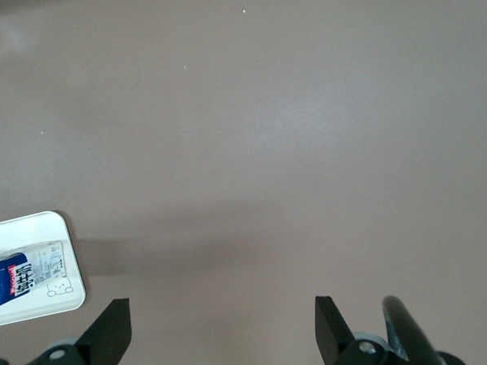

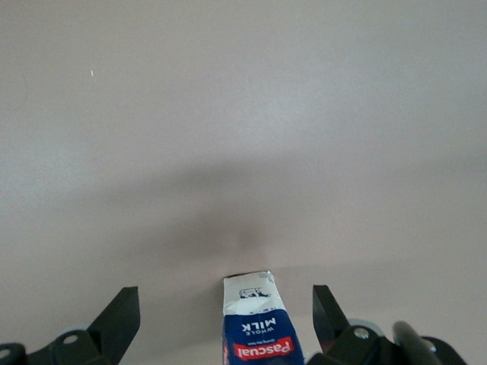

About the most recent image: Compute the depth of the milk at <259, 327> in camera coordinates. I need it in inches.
Approx. 12 inches.

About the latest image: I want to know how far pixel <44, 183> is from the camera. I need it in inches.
Approx. 16 inches.

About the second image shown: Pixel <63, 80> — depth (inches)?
Approx. 16 inches.

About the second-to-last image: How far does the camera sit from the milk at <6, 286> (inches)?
Approx. 20 inches.

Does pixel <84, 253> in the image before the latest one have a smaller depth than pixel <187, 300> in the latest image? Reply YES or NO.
NO.

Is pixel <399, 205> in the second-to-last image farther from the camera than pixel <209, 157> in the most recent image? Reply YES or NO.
YES.

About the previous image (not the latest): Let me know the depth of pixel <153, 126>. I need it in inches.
Approx. 25 inches.

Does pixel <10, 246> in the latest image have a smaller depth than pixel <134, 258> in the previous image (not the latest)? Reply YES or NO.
YES.

